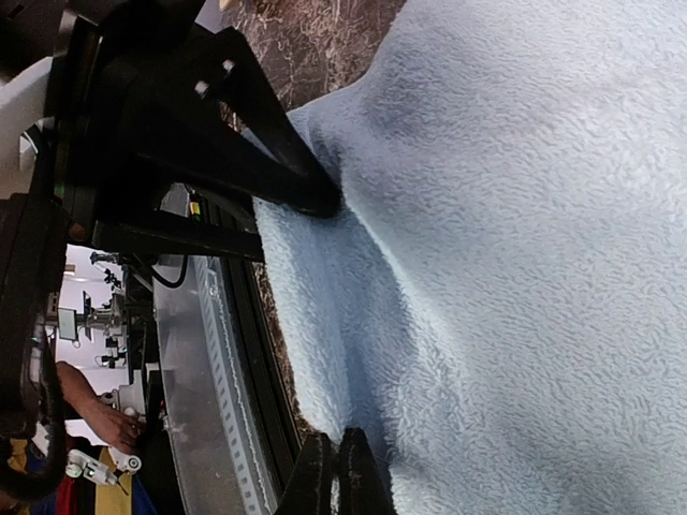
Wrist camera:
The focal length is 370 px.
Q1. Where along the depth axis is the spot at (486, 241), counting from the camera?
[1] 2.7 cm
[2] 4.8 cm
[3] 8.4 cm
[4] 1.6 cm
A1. [3] 8.4 cm

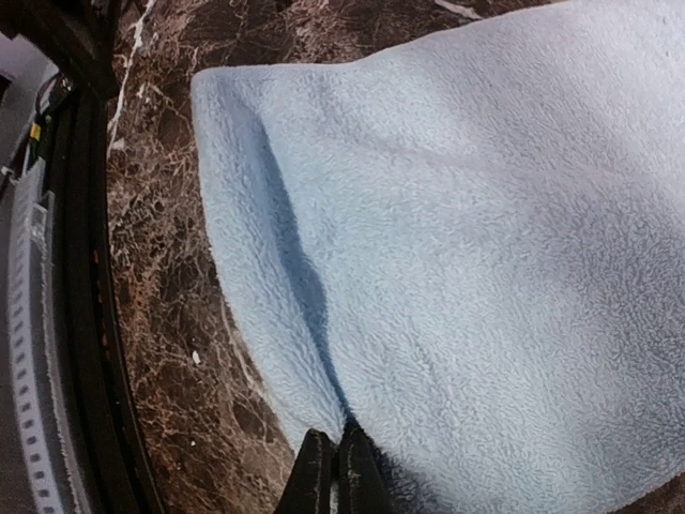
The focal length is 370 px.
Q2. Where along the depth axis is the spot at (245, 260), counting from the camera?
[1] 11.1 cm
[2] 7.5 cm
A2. [1] 11.1 cm

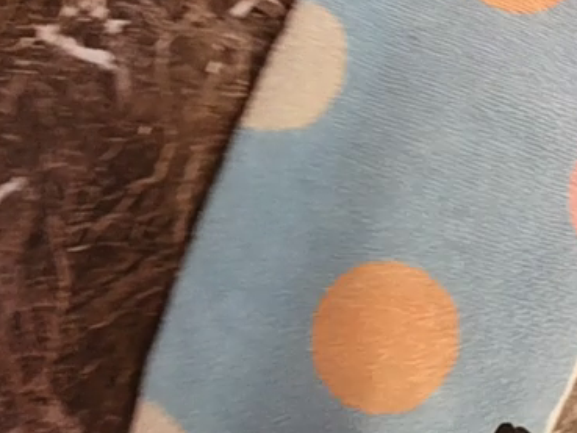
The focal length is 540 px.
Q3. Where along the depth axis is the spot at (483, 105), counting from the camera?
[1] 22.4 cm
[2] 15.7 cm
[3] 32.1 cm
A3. [2] 15.7 cm

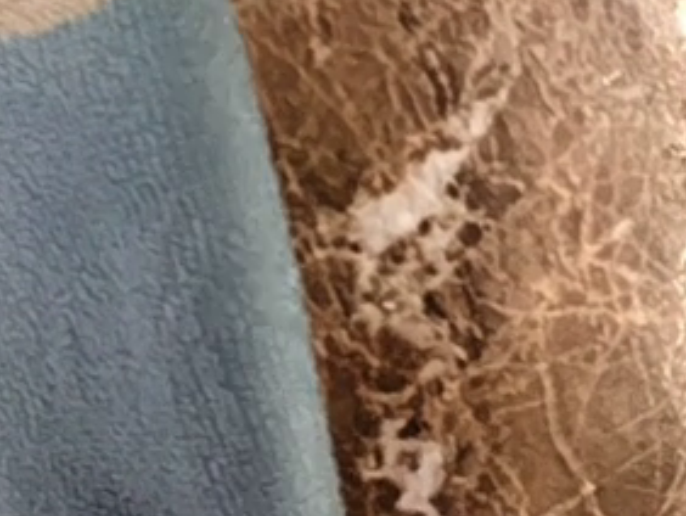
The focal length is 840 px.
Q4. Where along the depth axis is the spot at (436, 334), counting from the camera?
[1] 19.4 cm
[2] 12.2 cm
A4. [2] 12.2 cm

